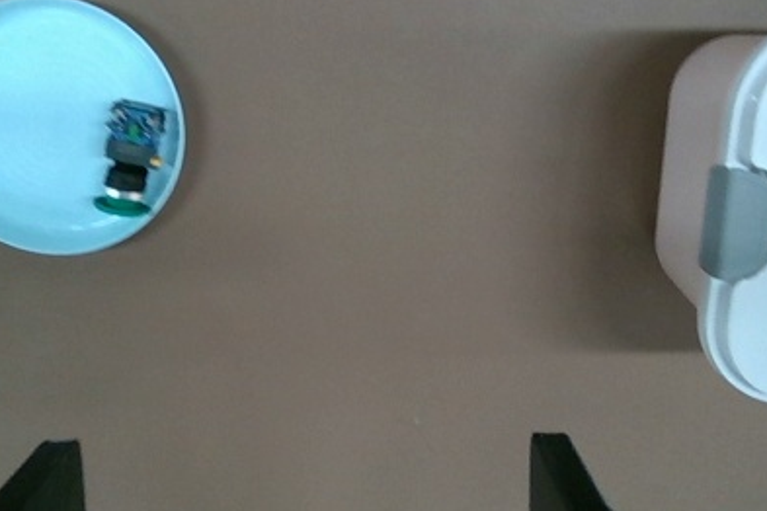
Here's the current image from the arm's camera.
Question: To aim at the light blue plate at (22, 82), must I shift up or down in what my camera sees? Tell me briefly.
Answer: Move up in the image.

Question: How far in front of the end effector tip, along its axis, is the light blue plate (inches)? A rough figure will do. Tell me briefly.
Answer: About 15 inches along the axis.

Question: Does the light blue plate lie left or right of the jaws? Tell me briefly.
Answer: From what I can see, left.

